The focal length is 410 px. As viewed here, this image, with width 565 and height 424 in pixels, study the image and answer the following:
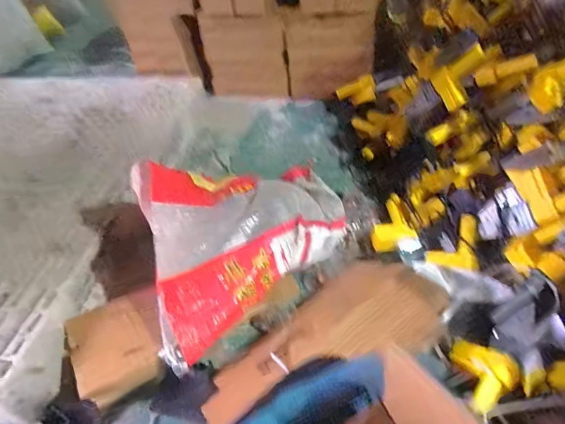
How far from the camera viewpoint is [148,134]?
1.631 meters

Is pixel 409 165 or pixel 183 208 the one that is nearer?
pixel 183 208

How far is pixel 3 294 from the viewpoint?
3.164 feet

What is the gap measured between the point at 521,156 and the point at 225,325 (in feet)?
2.417

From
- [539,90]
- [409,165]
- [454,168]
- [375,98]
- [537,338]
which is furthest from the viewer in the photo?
[375,98]

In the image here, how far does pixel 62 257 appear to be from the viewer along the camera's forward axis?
1027 millimetres

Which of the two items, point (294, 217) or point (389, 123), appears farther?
point (389, 123)

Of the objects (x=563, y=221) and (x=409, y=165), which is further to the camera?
(x=409, y=165)

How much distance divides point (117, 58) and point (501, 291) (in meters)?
2.374

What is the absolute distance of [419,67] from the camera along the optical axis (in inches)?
55.92

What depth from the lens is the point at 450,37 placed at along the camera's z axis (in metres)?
1.349

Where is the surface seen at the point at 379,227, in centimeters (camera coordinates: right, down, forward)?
(25.5, 4.0, 107.4)

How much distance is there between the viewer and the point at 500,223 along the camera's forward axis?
952mm

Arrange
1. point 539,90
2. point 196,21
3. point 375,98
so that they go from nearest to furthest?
point 539,90, point 375,98, point 196,21

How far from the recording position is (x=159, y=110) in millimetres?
1686

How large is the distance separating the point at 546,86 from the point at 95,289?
1.195 meters

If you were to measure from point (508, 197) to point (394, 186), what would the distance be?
385 mm

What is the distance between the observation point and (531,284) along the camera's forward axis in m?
0.837

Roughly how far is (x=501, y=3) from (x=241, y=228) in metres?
1.048

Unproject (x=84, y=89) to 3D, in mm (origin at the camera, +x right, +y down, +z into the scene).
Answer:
(-778, -480, 1668)

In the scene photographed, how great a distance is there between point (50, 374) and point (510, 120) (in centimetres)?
117.3

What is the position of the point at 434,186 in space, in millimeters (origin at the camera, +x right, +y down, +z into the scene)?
(413, -70, 1107)

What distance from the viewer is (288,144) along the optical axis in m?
1.661
